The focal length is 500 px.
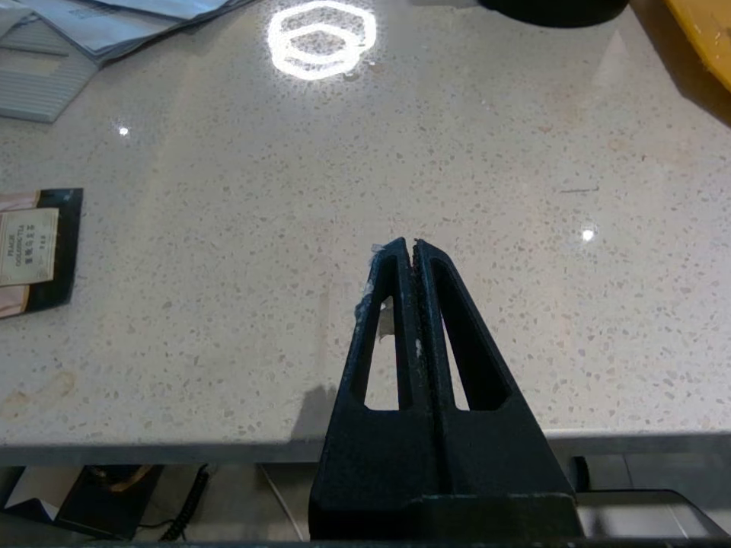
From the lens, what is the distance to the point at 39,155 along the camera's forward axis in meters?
0.330

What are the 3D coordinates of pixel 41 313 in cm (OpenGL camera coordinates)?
(-17.4, -2.1, -26.3)

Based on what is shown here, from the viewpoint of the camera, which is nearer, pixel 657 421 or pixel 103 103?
pixel 657 421

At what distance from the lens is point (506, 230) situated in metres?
0.290

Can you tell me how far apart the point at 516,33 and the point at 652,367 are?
11.74 inches

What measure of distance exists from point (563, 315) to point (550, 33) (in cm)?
27.5

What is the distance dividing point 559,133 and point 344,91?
15.6 centimetres

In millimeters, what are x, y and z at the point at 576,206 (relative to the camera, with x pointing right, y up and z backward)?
(129, 41, -301)

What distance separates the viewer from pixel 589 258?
0.916 feet

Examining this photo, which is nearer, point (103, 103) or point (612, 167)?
point (612, 167)

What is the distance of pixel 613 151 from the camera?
0.329 meters

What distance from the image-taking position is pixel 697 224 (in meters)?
0.292

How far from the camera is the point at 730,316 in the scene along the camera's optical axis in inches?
10.11

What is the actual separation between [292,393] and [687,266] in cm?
22.8

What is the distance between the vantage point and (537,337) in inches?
9.89

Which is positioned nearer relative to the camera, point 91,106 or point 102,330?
point 102,330

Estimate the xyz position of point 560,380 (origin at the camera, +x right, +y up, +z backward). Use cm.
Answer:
(9.4, -5.2, -23.8)

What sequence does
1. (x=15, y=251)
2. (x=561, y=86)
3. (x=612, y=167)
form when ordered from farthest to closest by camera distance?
1. (x=561, y=86)
2. (x=612, y=167)
3. (x=15, y=251)

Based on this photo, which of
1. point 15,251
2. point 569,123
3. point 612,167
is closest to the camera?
point 15,251

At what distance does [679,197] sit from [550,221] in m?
0.087

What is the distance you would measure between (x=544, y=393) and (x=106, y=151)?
310mm

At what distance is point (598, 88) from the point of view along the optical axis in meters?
0.367

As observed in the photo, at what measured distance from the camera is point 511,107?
1.166 feet
